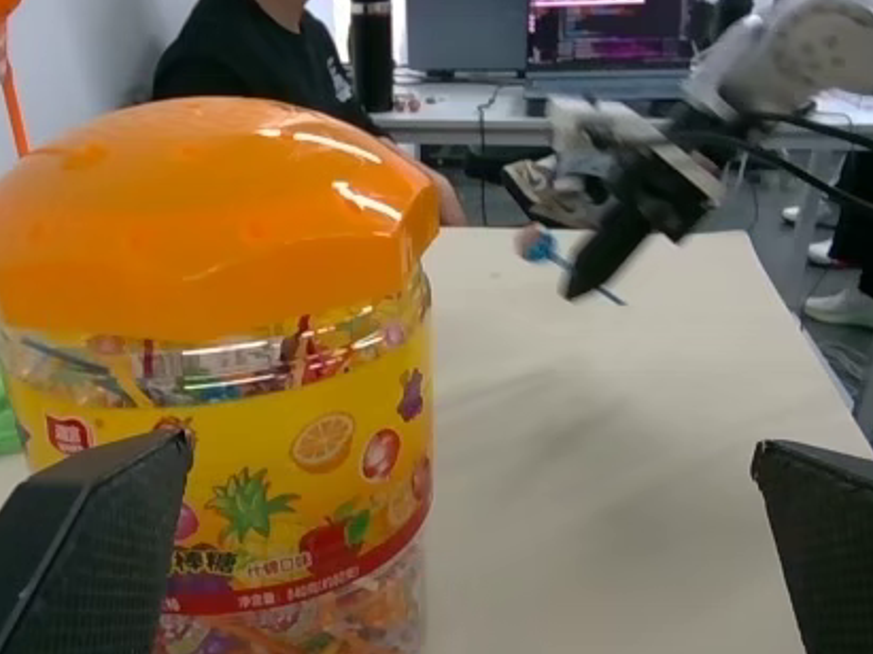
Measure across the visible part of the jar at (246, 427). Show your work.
Physical span ≈ 12.4 cm
Edges: (15, 422), (433, 432)
Apparent span = sqrt((433 - 15)^2 + (432 - 422)^2) = 418 px
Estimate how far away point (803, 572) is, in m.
0.092
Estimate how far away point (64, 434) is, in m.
0.229
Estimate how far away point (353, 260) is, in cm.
21.5
